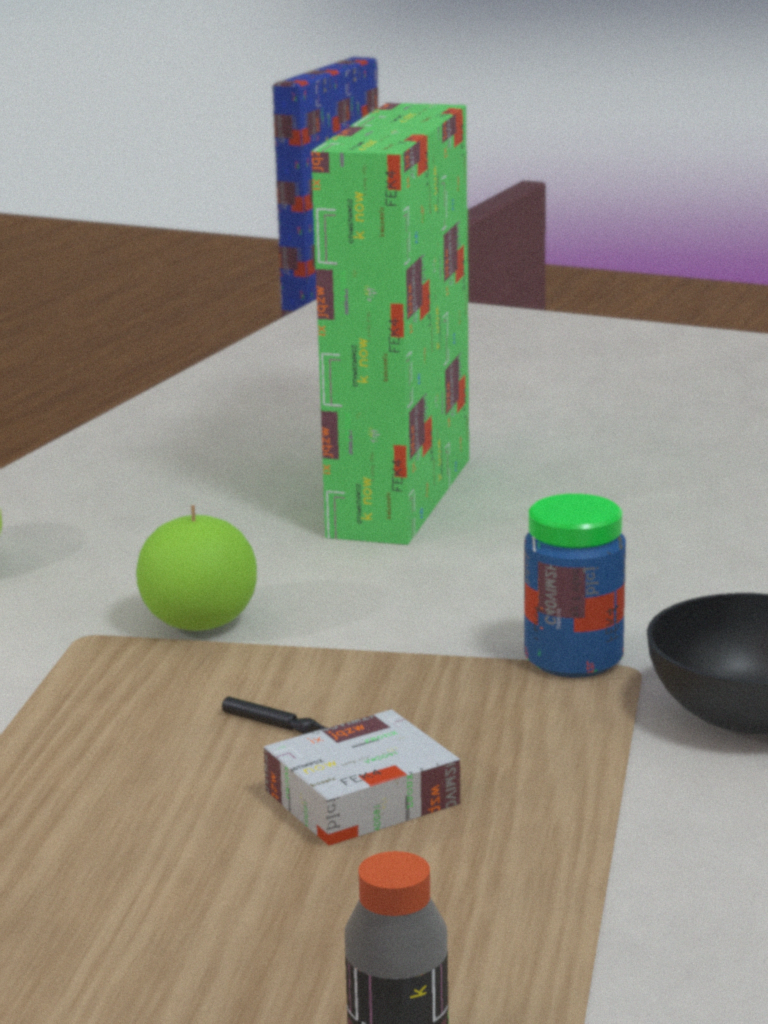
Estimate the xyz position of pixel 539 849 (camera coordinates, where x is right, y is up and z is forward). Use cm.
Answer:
(8.0, -17.3, 106.8)

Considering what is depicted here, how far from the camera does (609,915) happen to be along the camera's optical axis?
1.010m

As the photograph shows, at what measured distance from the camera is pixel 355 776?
42.78 inches

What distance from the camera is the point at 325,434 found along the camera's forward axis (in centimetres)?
145.0

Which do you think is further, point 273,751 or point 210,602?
point 210,602

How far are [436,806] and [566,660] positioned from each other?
0.577ft

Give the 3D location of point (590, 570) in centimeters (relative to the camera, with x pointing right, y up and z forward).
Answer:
(12.1, -3.4, 122.4)

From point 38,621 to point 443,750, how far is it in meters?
0.358

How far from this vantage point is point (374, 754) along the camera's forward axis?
3.638 ft

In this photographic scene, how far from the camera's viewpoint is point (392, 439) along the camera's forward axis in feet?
4.715

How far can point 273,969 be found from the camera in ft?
3.188

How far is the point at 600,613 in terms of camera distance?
48.69 inches

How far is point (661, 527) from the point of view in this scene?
1.484 metres

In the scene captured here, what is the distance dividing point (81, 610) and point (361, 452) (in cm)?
22.5

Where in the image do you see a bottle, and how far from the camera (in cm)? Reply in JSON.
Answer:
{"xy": [396, 945], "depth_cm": 85.9}

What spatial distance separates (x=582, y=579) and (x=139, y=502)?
448mm

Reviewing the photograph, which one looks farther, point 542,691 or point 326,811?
point 542,691

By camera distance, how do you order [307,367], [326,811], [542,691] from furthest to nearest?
[307,367], [542,691], [326,811]
